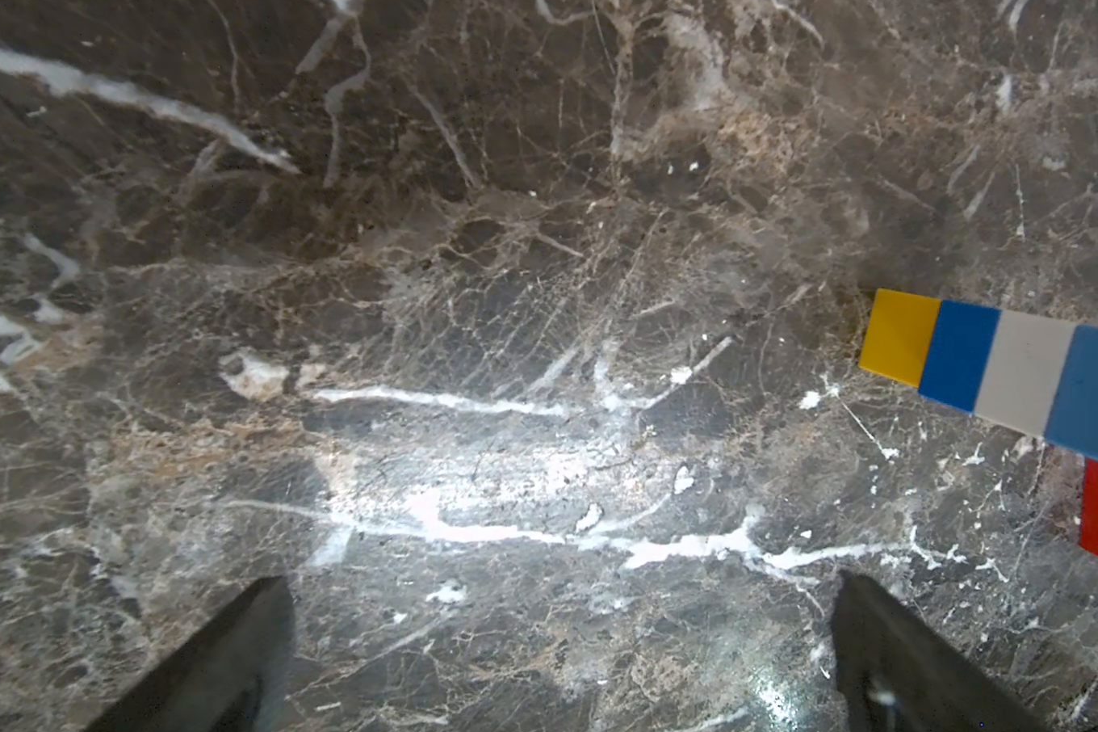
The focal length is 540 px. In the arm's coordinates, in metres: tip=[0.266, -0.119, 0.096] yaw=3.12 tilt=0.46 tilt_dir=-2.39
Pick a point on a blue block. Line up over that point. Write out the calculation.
Blue block: pixel (964, 326)
Going straight down, the gripper lands at: (471, 428)
Error right in the image ≈ 0.152 m
Error up in the image ≈ 0.029 m
Image right, in the arm's axes = (cos(yaw), sin(yaw)) = (cos(3.12), sin(3.12)) = (-1.000, 0.022)
Image up, in the arm's axes = (-sin(yaw), cos(yaw)) = (-0.022, -1.000)
Move = error right × image right + error up × image up = 0.152 × (-1.000, 0.022) + 0.029 × (-0.022, -1.000) = (-0.153, -0.026) m
New position = tip + move = (0.266, -0.119) + (-0.153, -0.026) = (0.113, -0.145) m
Length of the move = √((-0.153)² + (-0.026)²) = 0.155 m
Lined up to begin with (within 0.02 m)? 0.155 ≥ 0.02, so no
